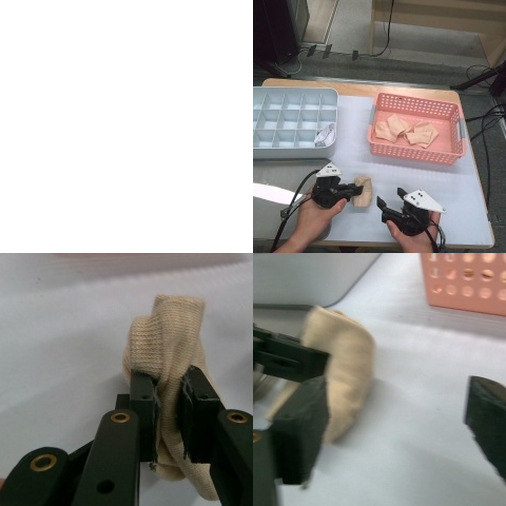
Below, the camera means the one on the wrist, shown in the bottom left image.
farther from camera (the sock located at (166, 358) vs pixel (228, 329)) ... pixel (228, 329)
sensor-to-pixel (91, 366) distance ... 140 mm
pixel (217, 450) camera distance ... 71 mm
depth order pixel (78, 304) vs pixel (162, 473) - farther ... pixel (78, 304)
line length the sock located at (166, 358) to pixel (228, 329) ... 150 mm
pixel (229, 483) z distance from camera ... 63 mm
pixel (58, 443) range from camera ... 113 mm
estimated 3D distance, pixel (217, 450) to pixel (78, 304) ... 131 mm
